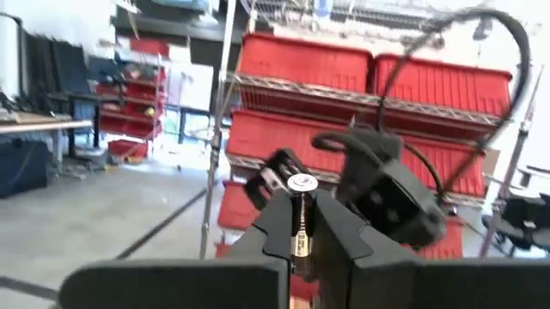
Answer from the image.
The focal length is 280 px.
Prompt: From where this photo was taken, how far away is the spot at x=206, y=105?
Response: Maybe 4364 mm.

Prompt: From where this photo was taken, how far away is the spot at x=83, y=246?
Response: Maybe 2252 mm.

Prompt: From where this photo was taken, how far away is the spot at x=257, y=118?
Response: Maybe 1160 mm.

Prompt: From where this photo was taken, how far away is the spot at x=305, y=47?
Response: Maybe 1052 mm.

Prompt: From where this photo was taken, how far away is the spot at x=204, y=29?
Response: Maybe 4216 mm.

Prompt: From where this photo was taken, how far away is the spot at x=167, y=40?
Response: Maybe 4282 mm.

